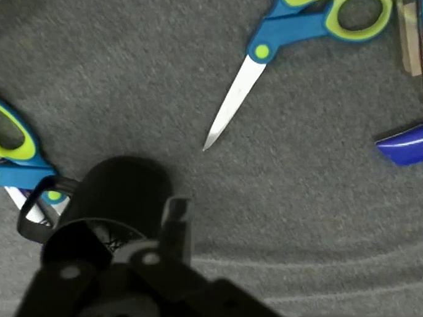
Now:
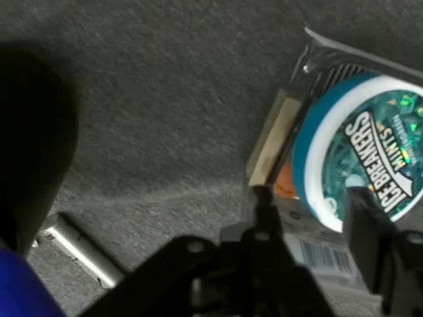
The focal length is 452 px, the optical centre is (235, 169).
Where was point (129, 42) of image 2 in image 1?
[208, 175]
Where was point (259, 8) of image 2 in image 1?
[282, 178]
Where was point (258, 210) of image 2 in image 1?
on the gripper
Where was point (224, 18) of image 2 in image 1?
[262, 177]
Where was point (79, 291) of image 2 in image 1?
hidden
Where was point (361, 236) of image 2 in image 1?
on the gripper
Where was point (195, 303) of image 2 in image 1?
on the gripper
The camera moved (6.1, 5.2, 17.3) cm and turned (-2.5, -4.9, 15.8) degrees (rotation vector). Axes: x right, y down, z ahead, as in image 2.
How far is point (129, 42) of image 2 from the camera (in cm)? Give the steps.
In image 1: (208, 175)
Lens distortion: small
Without the rotation = (208, 175) rotated by (2.5, 4.9, -15.8) degrees = (246, 157)
Parallax in x = 246 - 129 = 117 px
Pixels from centre = 246 - 235 = 11 px
Depth = (focal length * move right - pixels from centre * move ahead) / parallax = (452 * 6.1 - 11 * 17.3) / 117 = (2757.2 - 190.3) / 117 = 2566.9 / 117 = 21.9 cm
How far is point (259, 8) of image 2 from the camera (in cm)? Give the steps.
In image 1: (282, 178)
Lens distortion: small
Without the rotation = (282, 178) rotated by (2.5, 4.9, -15.8) degrees = (319, 140)
Parallax in y = 140 - 8 = 132 px
Pixels from centre = 140 - 169 = -29 px
Depth = (focal length * move down - pixels from centre * move ahead) / parallax = (452 * 5.2 - (-29) * 17.3) / 132 = (2350.4 - (-501.7)) / 132 = 2852.1 / 132 = 21.6 cm
